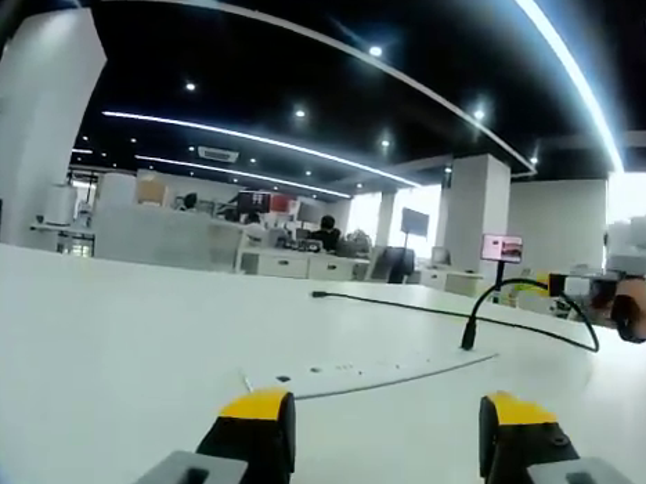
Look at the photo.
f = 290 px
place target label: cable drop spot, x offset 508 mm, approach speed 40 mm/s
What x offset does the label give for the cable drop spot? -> The label gives an x offset of 508 mm.
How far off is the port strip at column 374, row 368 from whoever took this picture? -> Approx. 25 centimeters
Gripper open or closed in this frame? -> The gripper is open, with a wide gap between its two fingers.
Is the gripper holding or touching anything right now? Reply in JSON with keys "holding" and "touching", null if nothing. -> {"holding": null, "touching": null}
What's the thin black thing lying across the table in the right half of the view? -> It's a black cable with a connector on its end.
